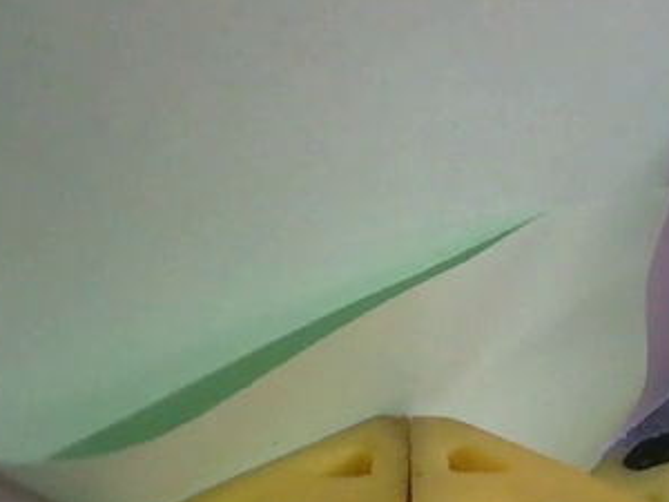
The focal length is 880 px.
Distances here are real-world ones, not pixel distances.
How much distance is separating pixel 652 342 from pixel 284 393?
0.256 ft

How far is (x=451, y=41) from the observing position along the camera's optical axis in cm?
8.2

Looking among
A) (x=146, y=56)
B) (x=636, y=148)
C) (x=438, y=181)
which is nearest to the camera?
(x=146, y=56)

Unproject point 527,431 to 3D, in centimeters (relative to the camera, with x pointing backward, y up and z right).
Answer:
(-11.6, -2.3, 2.5)

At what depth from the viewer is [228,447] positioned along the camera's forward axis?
0.079m

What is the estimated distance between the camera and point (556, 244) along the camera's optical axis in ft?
0.349

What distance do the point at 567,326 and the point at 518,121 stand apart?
3.3cm

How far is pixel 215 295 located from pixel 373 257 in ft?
0.059

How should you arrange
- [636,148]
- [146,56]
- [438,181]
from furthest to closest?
[636,148]
[438,181]
[146,56]

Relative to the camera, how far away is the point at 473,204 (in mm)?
93

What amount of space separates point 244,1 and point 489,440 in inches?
1.86

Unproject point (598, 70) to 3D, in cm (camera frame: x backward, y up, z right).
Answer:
(-10.1, 2.1, 3.2)

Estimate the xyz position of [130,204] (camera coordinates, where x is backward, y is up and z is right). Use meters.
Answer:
(-0.065, 0.004, -0.015)

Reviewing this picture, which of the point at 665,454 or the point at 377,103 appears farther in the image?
the point at 665,454

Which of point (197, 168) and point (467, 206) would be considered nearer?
point (197, 168)

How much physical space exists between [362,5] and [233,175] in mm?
18

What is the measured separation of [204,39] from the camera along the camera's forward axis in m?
0.064

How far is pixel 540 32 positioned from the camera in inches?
3.59

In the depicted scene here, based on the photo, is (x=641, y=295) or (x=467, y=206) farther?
(x=641, y=295)

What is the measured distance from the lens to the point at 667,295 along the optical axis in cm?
13.6

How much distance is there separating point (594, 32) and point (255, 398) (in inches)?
2.20

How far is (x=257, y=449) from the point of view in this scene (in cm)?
8.2

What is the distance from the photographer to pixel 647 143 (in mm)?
116
